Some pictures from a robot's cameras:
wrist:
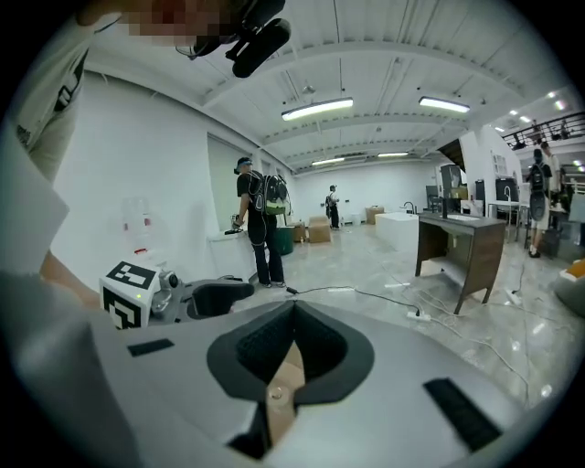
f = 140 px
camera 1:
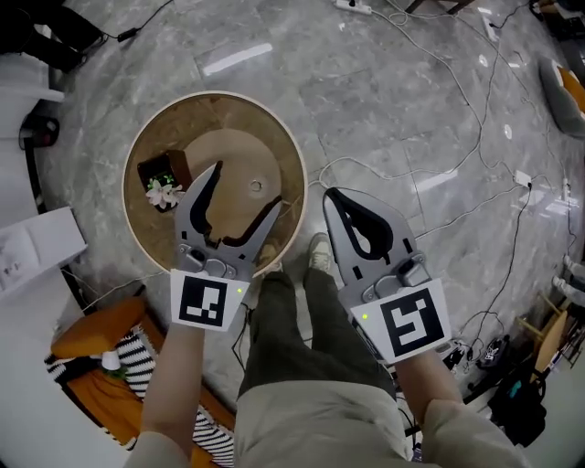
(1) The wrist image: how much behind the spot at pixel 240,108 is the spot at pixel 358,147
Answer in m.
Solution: 2.23 metres
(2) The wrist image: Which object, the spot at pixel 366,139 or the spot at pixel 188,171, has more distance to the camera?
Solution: the spot at pixel 366,139
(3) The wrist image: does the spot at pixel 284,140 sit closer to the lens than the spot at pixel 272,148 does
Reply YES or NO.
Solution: YES
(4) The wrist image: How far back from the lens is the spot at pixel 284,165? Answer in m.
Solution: 4.88 metres
